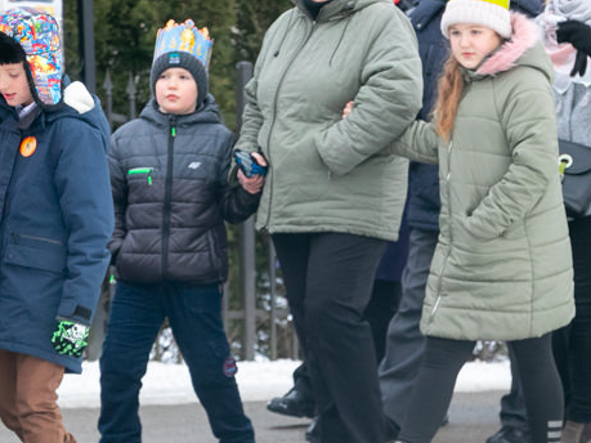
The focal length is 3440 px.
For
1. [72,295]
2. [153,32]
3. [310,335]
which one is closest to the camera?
[72,295]

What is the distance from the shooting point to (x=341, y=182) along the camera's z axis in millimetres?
11867

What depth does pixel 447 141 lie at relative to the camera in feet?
38.2

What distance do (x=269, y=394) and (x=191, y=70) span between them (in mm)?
4674

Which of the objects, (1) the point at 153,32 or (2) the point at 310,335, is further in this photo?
(1) the point at 153,32

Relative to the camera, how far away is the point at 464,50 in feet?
38.1

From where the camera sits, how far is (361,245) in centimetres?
1189

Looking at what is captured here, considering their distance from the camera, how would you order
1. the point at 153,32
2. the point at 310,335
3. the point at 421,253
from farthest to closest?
the point at 153,32 → the point at 421,253 → the point at 310,335

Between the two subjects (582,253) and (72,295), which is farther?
(582,253)

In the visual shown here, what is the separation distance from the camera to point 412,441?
11.3 m

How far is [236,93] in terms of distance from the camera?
63.7ft

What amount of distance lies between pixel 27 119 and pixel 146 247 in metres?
2.23

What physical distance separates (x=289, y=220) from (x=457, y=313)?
2.81 ft

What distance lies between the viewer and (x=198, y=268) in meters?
12.6

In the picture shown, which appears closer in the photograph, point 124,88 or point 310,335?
point 310,335

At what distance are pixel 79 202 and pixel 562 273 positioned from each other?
208 cm

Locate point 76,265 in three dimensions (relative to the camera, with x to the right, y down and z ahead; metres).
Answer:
(-0.64, 0.13, 10.12)

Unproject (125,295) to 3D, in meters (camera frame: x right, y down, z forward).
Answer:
(-0.63, 0.28, 12.81)

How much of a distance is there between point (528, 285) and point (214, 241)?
1.73 m

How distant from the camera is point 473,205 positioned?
1145cm

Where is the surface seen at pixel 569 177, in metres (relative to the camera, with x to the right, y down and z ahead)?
(1.04, -0.17, 13.06)

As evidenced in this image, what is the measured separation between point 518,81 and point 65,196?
6.33ft

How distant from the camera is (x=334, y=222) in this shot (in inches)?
464
